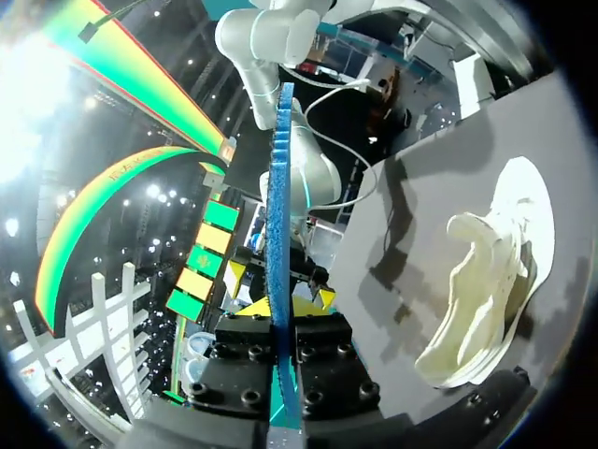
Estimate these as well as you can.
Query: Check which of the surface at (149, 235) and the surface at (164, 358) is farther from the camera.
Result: the surface at (164, 358)
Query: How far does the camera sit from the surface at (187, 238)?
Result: 22.2ft
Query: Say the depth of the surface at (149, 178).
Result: 13.5ft
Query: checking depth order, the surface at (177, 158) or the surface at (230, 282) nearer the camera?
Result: the surface at (230, 282)
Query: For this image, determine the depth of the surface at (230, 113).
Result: 19.4ft
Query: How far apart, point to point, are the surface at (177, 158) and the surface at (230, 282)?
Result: 19.3ft
